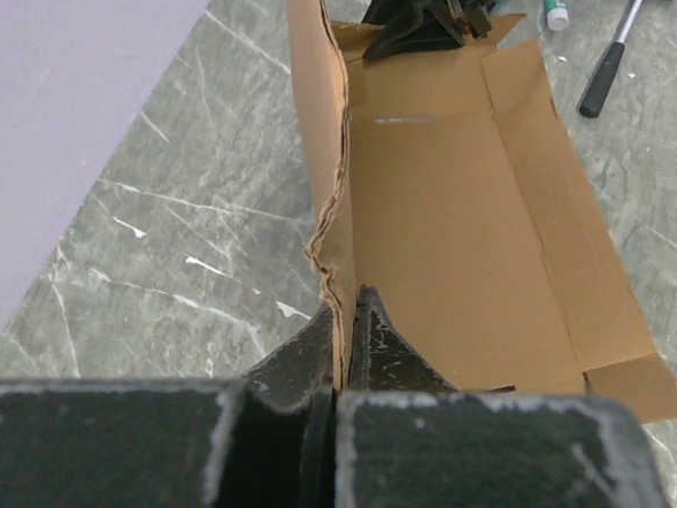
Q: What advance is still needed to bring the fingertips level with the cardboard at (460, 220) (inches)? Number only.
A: 7.5
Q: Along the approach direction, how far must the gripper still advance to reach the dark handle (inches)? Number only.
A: 12.2
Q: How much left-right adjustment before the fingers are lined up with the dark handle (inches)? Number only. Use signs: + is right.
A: +8.0
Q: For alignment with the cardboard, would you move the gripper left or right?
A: right
